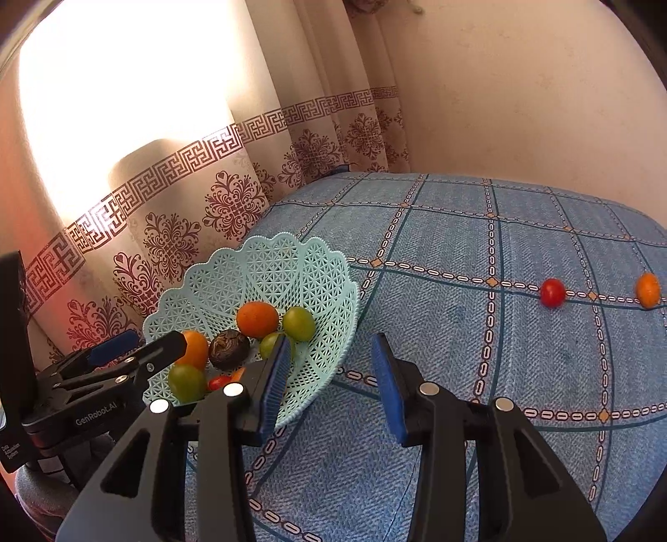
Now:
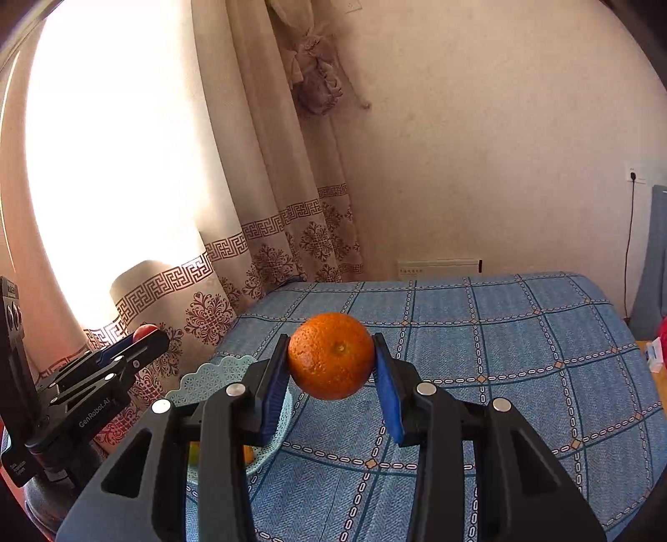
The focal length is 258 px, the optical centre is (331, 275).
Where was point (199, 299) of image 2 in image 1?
[222, 180]
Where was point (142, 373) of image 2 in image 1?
[137, 271]
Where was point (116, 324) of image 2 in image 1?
[105, 204]
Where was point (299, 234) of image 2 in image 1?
[346, 127]
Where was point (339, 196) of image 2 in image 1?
[388, 99]
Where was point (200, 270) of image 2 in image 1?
[226, 144]
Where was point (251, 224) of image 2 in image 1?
[291, 107]
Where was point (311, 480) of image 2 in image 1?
[377, 435]
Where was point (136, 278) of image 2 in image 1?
[144, 161]
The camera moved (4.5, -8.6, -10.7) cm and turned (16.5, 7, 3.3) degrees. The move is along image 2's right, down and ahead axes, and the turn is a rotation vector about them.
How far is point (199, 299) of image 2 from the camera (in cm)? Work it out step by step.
Same point in image 1: (222, 180)
Lens distortion: too large to triangulate
Depth by eye: about 49.8 cm
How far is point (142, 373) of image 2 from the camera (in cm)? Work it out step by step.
Same point in image 1: (137, 271)
Lens distortion: too large to triangulate
Depth by eye: about 32.3 cm
